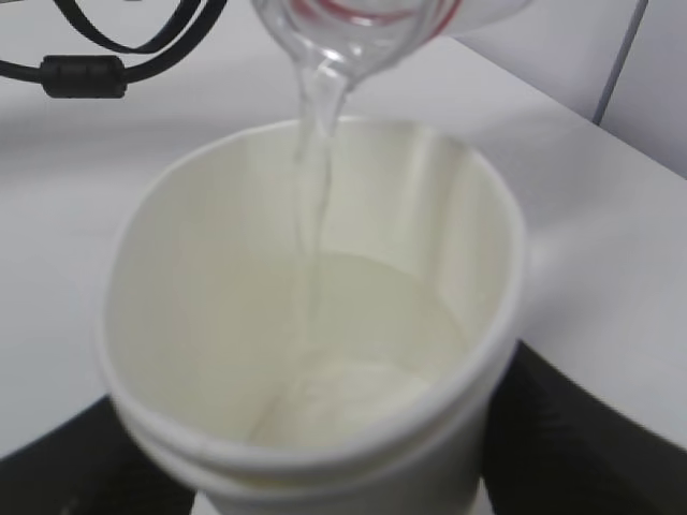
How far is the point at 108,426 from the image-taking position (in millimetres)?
76

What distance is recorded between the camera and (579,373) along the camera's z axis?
22.3 cm

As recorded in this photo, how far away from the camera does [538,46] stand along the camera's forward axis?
0.42 meters

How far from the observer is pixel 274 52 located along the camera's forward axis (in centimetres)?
46.5

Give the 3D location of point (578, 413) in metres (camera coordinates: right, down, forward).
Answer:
(0.033, 0.025, 0.075)

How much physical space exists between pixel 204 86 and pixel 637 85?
1.029 ft

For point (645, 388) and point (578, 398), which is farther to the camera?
point (645, 388)

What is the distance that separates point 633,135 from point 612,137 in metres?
0.02

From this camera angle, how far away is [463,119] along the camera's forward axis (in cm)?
38.2

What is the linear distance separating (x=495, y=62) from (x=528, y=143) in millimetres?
141

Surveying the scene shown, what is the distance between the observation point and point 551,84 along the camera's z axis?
421 mm

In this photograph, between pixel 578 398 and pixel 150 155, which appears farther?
pixel 150 155

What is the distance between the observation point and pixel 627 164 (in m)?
0.34

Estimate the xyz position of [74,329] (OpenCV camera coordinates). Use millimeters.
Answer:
(-122, 41, 238)

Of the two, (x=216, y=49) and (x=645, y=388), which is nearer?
(x=645, y=388)

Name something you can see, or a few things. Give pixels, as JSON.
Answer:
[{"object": "cup", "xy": [311, 322]}]

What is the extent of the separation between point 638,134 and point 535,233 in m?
0.15

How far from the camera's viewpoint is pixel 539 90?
433 millimetres
